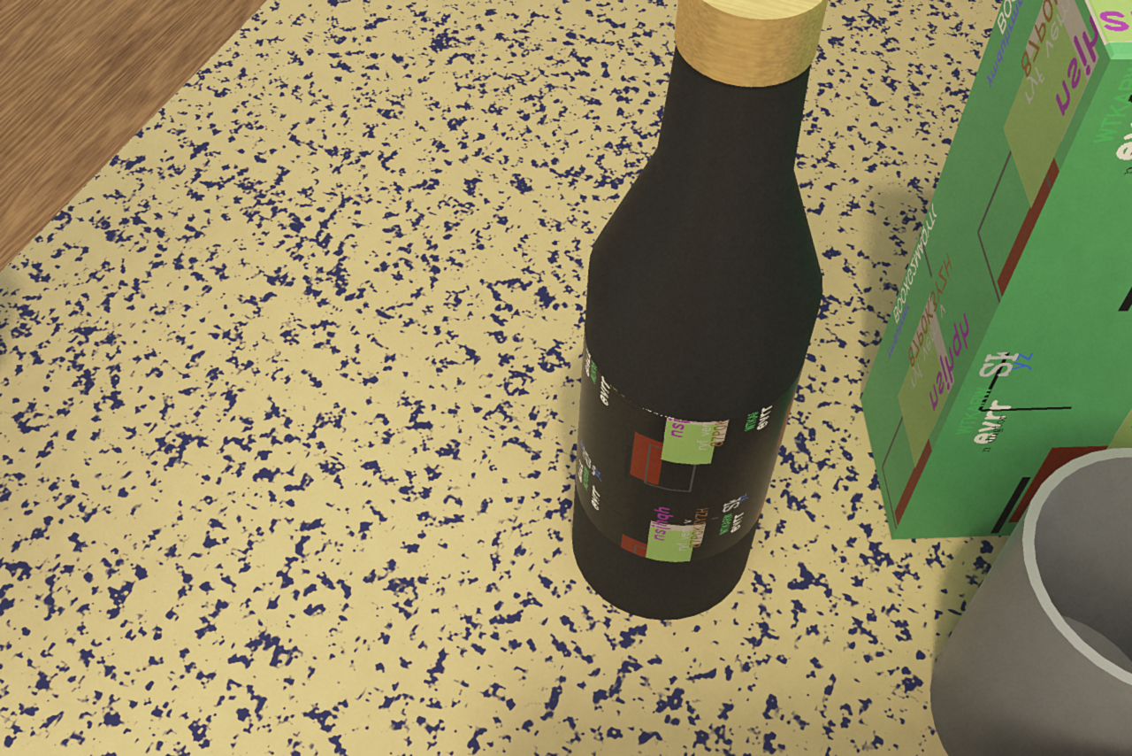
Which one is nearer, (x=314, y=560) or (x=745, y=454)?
(x=745, y=454)

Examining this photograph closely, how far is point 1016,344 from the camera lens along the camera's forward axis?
0.368m

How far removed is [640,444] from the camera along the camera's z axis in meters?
0.358

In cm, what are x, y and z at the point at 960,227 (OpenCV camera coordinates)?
(11.2, -4.3, 37.9)

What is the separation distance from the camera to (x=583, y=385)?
373 millimetres

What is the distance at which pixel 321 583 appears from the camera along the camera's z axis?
440mm

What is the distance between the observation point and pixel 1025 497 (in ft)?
1.432

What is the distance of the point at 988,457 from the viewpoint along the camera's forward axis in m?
0.415

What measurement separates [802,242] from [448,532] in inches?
7.29

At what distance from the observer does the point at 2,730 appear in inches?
16.06

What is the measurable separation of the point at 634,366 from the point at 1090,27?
0.425ft

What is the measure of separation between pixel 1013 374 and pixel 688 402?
0.105 metres

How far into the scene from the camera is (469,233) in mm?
532

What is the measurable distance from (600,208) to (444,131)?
0.257ft

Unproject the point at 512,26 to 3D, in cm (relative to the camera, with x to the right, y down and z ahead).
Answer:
(-2.4, -16.0, 60.7)

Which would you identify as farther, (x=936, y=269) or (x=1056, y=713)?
(x=936, y=269)

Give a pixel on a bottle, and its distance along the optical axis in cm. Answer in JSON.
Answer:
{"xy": [699, 318], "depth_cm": 31.6}

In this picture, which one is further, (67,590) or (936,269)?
(67,590)
